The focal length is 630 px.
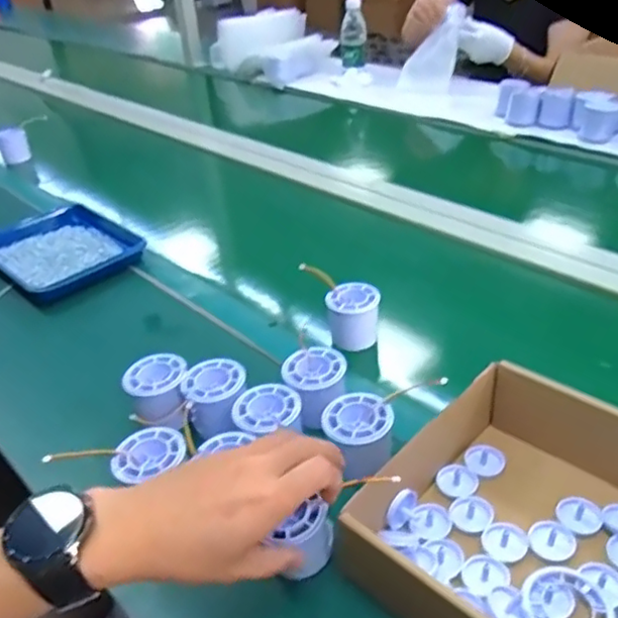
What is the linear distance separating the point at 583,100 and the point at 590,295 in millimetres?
538

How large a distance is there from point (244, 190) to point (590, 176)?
1188 millimetres

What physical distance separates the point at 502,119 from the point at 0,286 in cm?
90.8

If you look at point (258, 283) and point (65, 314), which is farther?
point (258, 283)

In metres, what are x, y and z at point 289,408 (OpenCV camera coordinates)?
(-0.016, 0.082, 0.516)

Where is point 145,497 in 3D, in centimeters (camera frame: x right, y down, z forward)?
(-9.6, 11.1, 37.0)

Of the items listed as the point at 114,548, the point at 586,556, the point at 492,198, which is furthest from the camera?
the point at 492,198

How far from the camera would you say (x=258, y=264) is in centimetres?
216.2

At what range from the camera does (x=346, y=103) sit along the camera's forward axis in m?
1.489

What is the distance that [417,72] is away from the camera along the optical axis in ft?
4.553

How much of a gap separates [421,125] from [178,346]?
981 mm

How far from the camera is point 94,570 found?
1.120 ft

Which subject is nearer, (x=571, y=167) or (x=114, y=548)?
(x=114, y=548)

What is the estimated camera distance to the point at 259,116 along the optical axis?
164.9cm

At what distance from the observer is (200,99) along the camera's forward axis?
1772 millimetres

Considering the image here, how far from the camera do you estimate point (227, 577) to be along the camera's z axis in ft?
1.204

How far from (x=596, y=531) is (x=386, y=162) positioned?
49.27 inches

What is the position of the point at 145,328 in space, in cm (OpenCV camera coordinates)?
(-18.4, 2.2, 71.5)

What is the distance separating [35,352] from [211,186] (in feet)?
5.057

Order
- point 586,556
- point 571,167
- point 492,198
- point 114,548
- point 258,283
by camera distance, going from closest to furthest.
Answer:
point 114,548 < point 586,556 < point 571,167 < point 492,198 < point 258,283

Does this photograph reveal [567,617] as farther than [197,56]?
No

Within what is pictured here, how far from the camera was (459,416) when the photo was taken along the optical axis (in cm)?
49.5

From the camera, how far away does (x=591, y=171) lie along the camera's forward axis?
1.111m
